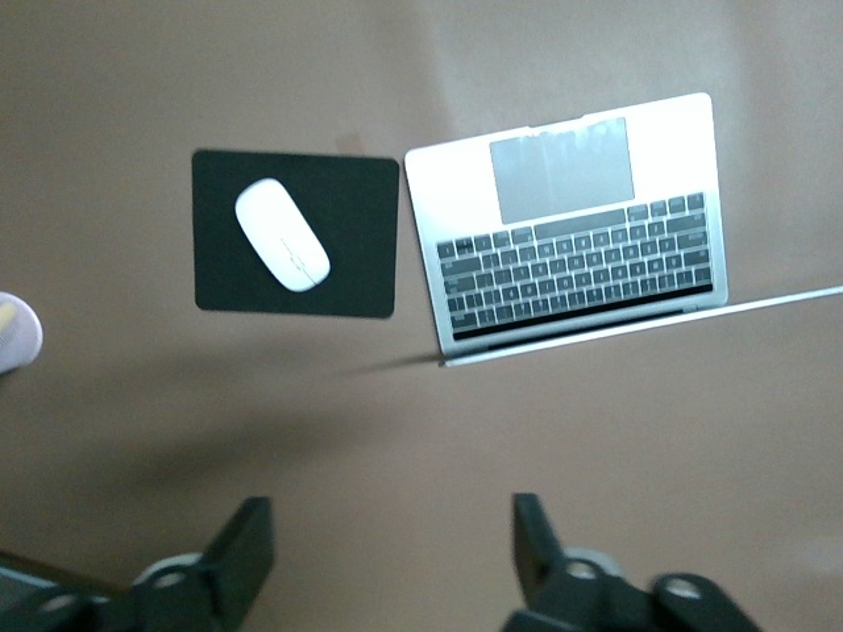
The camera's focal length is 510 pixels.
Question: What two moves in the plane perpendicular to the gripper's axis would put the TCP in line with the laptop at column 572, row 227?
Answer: 156mm to the right; 126mm up

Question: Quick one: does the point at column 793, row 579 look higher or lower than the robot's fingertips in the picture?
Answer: lower

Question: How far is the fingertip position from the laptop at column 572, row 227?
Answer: 410mm

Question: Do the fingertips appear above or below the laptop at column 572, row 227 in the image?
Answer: below

